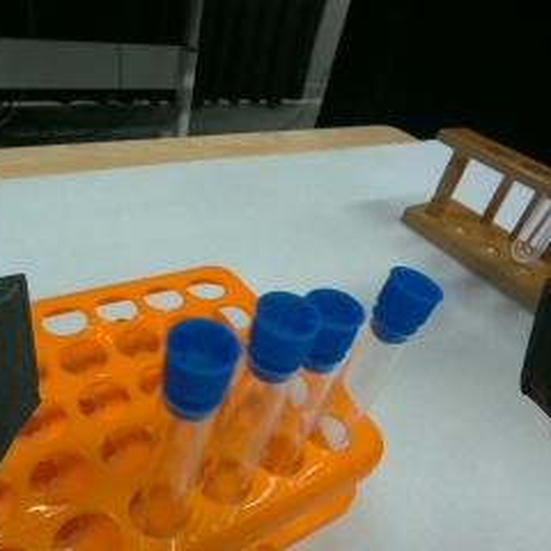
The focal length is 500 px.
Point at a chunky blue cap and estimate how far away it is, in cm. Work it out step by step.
Pixel: (203, 350)
Opposite edges: (196, 420), (205, 319)
Size in the image = √((205 - 196)² + (420 - 319)²) = 101 px
True size ≈ 2.2 cm
Distance = focal length · true size / size in the image = 500 · 2.2 / 101 = 10.9 cm
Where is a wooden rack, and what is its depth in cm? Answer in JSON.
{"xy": [462, 230], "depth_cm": 41.9}
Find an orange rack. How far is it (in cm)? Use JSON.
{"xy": [51, 503], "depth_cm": 14.5}
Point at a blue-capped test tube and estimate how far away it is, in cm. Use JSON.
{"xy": [283, 329], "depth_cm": 12.2}
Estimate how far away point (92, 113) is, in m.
2.12
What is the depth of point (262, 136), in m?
0.60
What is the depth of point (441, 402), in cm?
27.3
